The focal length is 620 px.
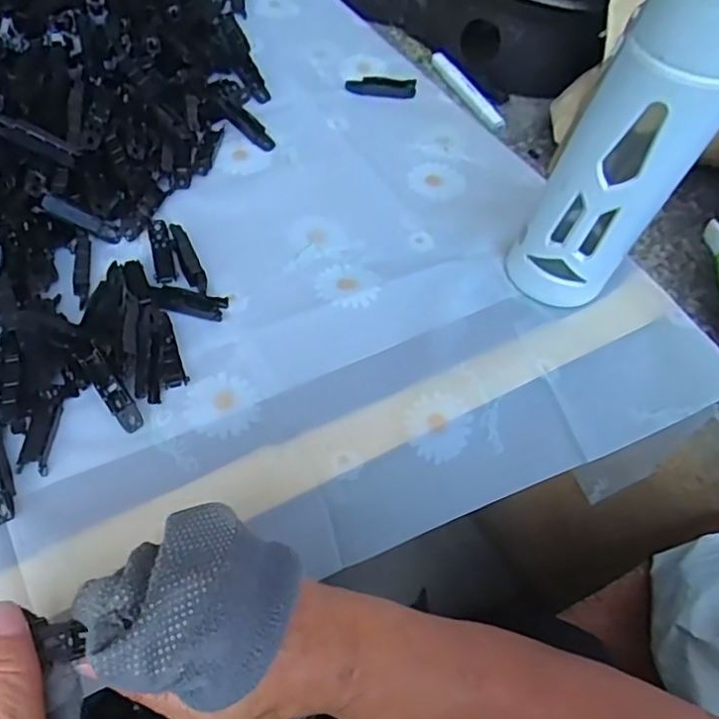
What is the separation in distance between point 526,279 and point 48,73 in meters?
0.402

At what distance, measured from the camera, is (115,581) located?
231 mm

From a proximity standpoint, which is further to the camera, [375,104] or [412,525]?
[375,104]

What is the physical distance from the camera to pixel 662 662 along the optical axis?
18.32 inches

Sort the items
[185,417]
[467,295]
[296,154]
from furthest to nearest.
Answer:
[296,154], [467,295], [185,417]

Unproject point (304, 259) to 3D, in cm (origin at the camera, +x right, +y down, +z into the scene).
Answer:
(-4.5, -7.4, 48.9)

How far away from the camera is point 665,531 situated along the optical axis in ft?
2.181

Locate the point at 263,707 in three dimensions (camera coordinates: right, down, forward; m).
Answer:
(-0.038, 0.142, 0.235)

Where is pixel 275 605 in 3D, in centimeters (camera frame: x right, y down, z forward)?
(-3.5, 10.3, 24.6)

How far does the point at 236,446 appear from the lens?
15.11 inches

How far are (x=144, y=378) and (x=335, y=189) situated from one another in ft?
0.822

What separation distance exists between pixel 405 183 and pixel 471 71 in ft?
1.233

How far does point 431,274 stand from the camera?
489 millimetres

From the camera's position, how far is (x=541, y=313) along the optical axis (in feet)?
1.618

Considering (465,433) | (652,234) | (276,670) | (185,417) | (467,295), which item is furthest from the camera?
(652,234)

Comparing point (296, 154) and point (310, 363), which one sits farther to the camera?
point (296, 154)

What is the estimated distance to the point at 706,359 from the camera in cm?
49.2

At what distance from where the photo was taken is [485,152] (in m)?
0.605

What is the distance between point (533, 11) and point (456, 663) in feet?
2.406

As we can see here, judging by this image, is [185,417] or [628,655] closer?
[185,417]

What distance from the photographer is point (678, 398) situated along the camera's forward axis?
1.555 feet

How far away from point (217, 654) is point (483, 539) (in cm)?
75.9
